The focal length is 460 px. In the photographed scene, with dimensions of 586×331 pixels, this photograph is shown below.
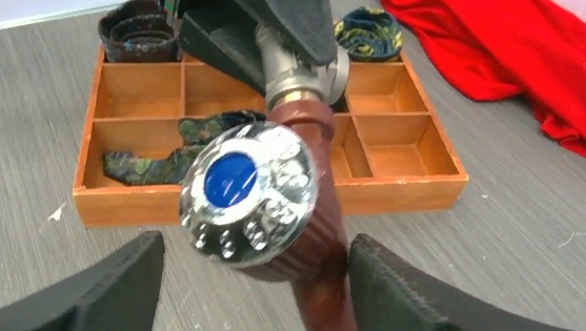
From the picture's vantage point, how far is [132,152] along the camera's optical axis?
43.7 centimetres

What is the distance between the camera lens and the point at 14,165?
42.1cm

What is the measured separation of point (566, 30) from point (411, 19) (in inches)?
7.68

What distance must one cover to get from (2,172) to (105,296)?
15.73 inches

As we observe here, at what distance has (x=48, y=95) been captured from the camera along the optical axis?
19.31 inches

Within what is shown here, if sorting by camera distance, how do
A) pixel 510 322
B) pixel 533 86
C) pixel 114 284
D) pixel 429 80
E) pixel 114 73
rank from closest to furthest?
pixel 510 322
pixel 114 284
pixel 114 73
pixel 533 86
pixel 429 80

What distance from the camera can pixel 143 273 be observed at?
0.400 feet

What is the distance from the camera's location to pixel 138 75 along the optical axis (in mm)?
473

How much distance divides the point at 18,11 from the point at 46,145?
324 millimetres

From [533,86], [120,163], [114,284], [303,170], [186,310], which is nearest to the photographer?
[114,284]

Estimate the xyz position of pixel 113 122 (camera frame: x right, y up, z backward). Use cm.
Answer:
(-16.6, 4.0, -41.1)

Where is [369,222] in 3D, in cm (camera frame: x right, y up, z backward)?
(7.1, -5.4, -43.3)

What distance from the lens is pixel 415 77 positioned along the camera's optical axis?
0.514 metres

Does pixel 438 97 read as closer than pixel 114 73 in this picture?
No

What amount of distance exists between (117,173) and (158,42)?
15.2 cm

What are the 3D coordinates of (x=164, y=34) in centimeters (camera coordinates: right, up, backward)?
(-14.0, 14.2, -49.2)

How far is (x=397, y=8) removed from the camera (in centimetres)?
67.8

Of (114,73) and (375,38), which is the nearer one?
(114,73)

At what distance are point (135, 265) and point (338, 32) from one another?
18.84 inches

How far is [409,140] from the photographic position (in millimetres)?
499

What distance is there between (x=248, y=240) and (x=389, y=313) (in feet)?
0.129

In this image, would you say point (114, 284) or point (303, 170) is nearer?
point (114, 284)

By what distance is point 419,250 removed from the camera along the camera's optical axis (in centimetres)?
41.9
